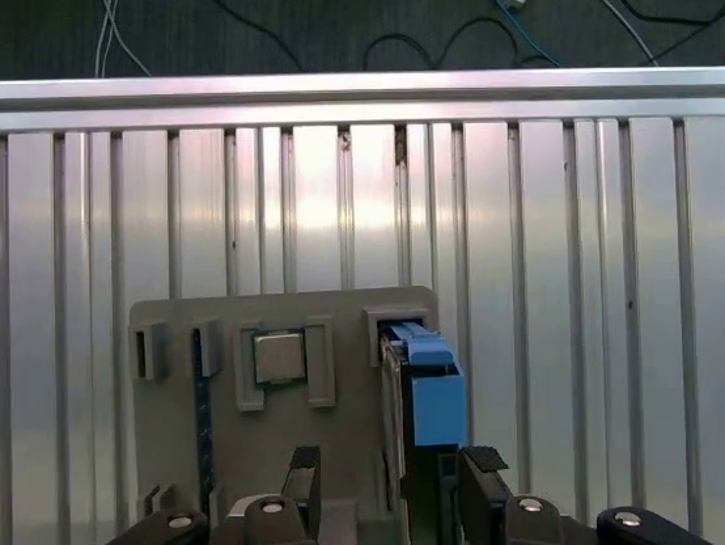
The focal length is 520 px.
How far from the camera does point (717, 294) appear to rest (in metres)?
0.368

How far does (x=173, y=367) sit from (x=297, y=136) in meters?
0.179

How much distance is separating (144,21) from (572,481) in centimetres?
130.2

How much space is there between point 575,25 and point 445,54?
0.323 metres

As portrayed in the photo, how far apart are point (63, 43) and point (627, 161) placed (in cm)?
130.7

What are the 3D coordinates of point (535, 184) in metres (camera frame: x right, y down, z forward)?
(0.122, -0.062, 0.367)

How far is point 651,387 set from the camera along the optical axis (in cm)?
36.5

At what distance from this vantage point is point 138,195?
0.361m

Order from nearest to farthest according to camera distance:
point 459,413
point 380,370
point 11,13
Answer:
1. point 459,413
2. point 380,370
3. point 11,13

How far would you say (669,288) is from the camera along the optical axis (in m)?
0.367

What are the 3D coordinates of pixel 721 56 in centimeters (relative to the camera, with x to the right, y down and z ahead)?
(87.0, -52.2, 124.6)

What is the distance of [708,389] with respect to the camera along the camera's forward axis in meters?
0.366

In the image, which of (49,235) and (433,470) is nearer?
(433,470)

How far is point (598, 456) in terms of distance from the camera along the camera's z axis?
0.363 metres

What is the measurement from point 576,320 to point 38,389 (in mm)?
379

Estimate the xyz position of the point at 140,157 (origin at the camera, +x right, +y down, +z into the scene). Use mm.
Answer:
(-156, -80, 361)

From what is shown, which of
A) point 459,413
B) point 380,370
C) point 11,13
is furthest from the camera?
point 11,13

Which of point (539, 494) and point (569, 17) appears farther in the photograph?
point (569, 17)

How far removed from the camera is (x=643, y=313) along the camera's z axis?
366 millimetres

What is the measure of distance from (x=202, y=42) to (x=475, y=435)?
1161 mm

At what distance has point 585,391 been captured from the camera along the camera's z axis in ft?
1.197

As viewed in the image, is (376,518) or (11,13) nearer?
(376,518)

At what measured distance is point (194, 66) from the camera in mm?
1204
